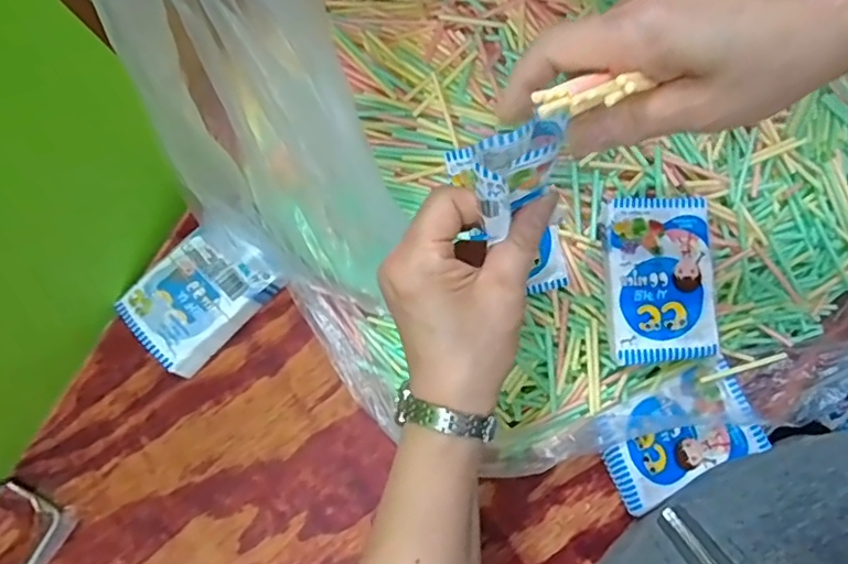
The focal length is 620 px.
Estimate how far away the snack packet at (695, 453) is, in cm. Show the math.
Opposite edges: (609, 475), (748, 402)
True size ≈ 10.6 cm
Size in pixels = sqrt((748 - 609)^2 + (475 - 402)^2) = 157 px
Depth = focal length * true size / size in pixels = 620 * 10.6 / 157 = 41.9 cm
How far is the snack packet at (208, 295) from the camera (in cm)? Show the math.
Opposite edges: (269, 271), (168, 372)
True size ≈ 10.5 cm
Size in pixels = sqrt((269 - 168)^2 + (372 - 271)^2) = 143 px
Depth = focal length * true size / size in pixels = 620 * 10.5 / 143 = 45.5 cm
